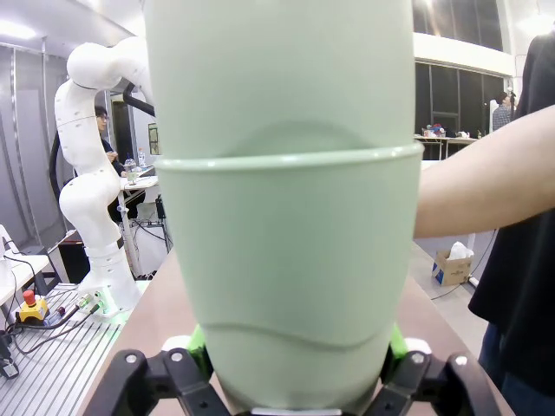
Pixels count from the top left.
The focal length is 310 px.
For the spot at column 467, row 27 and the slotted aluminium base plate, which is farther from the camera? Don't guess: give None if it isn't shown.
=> I'd go with the spot at column 467, row 27.
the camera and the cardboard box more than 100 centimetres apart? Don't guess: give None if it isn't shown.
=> yes
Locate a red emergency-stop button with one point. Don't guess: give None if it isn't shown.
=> column 32, row 302
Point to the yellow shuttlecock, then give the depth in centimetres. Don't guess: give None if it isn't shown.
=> None
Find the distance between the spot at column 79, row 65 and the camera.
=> That's 55.2 centimetres.
